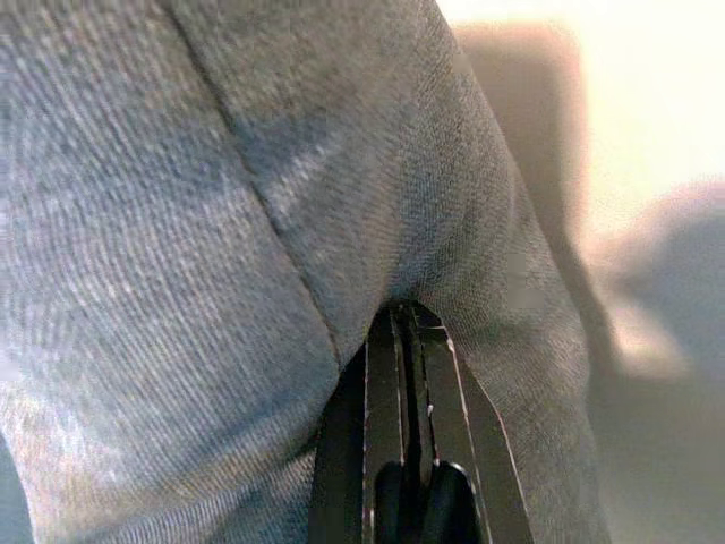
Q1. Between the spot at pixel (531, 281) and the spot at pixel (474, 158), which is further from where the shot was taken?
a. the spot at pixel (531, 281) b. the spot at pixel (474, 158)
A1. a.

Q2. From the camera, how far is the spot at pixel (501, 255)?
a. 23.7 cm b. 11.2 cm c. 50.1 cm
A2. b.

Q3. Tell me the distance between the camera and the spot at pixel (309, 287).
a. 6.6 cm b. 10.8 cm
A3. a.

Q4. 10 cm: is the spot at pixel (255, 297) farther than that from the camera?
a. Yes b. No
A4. b.

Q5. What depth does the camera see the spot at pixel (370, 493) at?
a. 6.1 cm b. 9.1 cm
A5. a.

